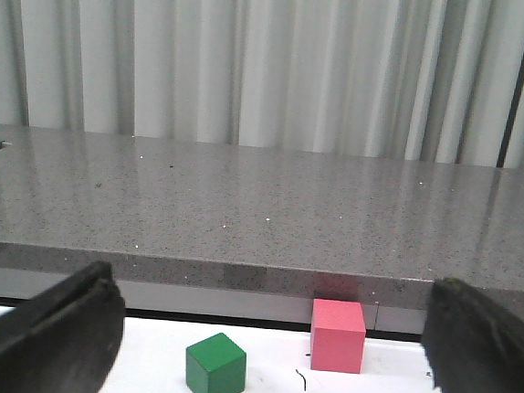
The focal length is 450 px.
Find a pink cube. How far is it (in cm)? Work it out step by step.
Position in the image: (337, 331)
Endpoints: (334, 370), (340, 301)
Span in pixels = sqrt((340 - 334)^2 + (370 - 301)^2) = 69 px
Actual span ≈ 8.2 cm
Depth = focal length * actual span / span in pixels = 450 * 8.2 / 69 = 53.5 cm
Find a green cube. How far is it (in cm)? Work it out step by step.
Position in the image: (215, 360)
Endpoints: (187, 384), (245, 353)
Span in pixels = sqrt((245 - 187)^2 + (384 - 353)^2) = 66 px
Actual span ≈ 7.5 cm
Depth = focal length * actual span / span in pixels = 450 * 7.5 / 66 = 51.1 cm
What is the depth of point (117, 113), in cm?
119.7
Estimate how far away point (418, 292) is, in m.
0.574
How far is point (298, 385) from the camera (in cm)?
51.4
